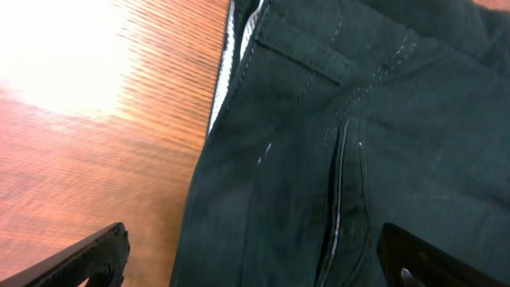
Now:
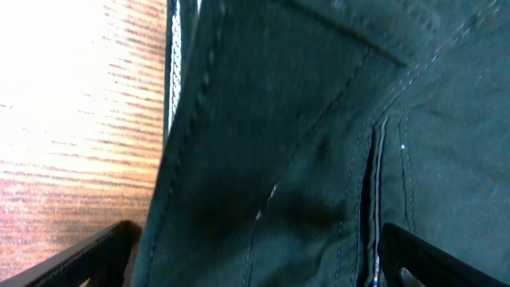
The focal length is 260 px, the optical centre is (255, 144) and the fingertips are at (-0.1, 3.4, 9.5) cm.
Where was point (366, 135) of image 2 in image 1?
[333, 130]
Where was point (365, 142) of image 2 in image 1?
[332, 135]
